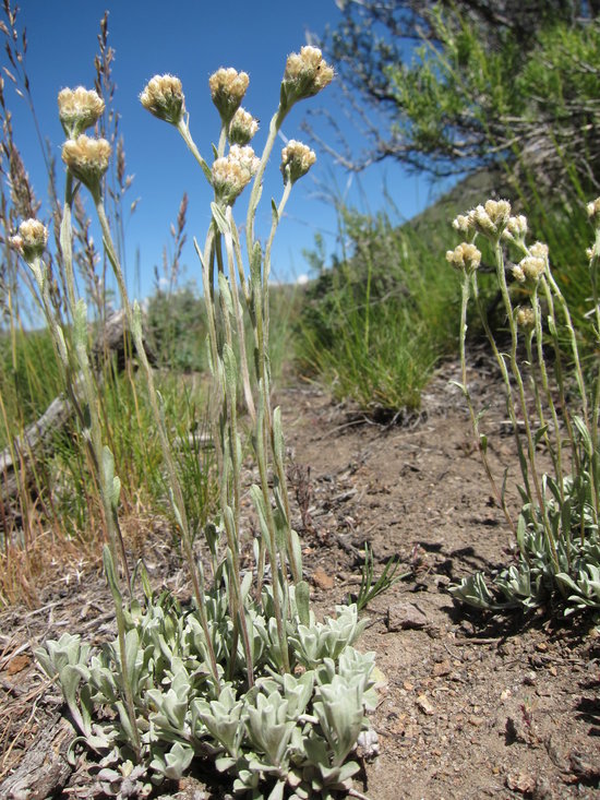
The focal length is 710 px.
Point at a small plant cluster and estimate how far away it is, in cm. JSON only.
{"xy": [237, 615], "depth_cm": 23.7}
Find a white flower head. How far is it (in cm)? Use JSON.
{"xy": [234, 172], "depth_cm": 21.0}
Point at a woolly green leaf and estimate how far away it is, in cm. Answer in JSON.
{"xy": [111, 575], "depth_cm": 21.0}
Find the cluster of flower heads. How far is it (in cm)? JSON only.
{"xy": [172, 111], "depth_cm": 22.0}
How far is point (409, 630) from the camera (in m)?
0.299
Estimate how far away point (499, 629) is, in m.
0.291
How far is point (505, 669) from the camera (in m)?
0.267
